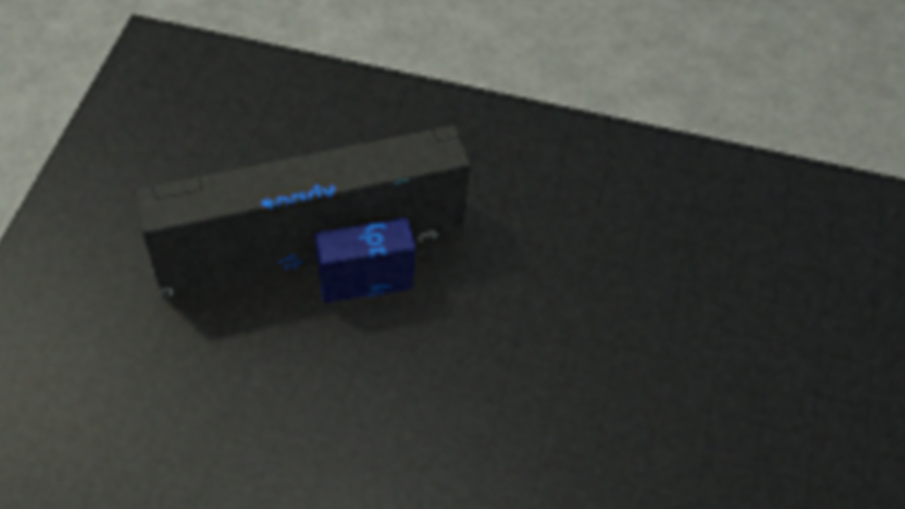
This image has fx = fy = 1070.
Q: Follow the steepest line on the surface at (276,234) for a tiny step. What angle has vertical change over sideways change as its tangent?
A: 90°
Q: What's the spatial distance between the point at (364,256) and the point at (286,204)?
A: 2.1 in
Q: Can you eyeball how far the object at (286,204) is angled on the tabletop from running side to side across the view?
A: 17°
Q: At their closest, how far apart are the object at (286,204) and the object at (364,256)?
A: 0.3 in
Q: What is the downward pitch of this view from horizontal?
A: 54°
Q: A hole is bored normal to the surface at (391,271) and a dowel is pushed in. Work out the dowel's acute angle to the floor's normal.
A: 90°
